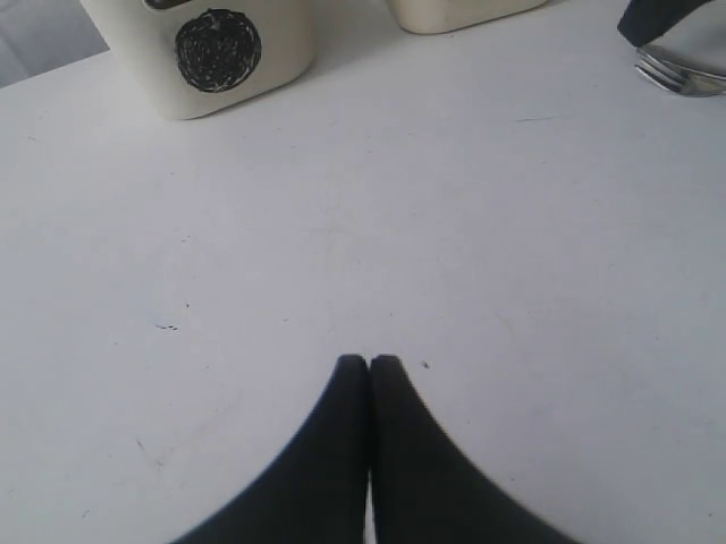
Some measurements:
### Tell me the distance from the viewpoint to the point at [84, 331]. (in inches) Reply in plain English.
Looks like 13.0 in.

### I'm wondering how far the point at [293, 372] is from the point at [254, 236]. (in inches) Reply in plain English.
They're about 4.4 in apart.

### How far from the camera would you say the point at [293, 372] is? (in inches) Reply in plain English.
Maybe 11.0 in.

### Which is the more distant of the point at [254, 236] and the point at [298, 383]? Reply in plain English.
The point at [254, 236], I'd say.

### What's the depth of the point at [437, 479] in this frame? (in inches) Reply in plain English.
Somewhere near 2.8 in.

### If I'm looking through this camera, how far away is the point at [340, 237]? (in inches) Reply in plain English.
Estimated at 13.4 in.

